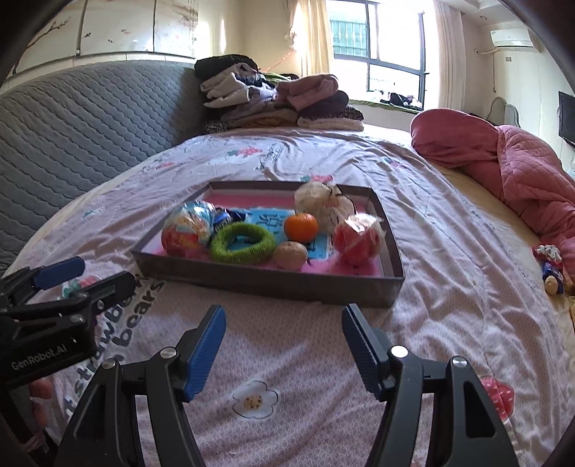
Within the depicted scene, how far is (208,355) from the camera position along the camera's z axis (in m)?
0.09

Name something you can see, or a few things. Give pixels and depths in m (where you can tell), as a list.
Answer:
- cream drawstring pouch (323,202): 0.293 m
- green fuzzy ring (242,242)
- shallow grey box (266,282): 0.201 m
- walnut (290,255): 0.218 m
- big wrapped ball (187,228): 0.213 m
- small red wrapped ball (357,236): 0.198 m

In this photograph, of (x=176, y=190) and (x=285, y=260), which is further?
(x=176, y=190)

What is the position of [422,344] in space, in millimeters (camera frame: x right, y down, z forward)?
(119, 81, 152)

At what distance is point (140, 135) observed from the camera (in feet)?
2.47

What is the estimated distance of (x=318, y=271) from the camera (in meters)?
0.23

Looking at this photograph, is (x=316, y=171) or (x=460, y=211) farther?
(x=316, y=171)

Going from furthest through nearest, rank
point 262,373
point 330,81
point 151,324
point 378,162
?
point 330,81, point 378,162, point 151,324, point 262,373

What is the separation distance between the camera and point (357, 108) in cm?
225.5

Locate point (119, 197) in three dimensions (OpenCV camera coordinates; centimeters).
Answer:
(-42.4, -13.9, 43.6)

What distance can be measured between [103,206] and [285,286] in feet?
1.68

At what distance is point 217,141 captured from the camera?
2.607 ft

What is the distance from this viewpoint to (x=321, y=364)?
0.15 metres

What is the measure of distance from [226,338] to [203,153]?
67.5cm

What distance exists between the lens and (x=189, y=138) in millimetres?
1096

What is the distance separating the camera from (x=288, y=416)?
0.399 feet

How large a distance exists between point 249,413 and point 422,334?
0.16 meters

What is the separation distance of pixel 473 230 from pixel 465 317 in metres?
0.21
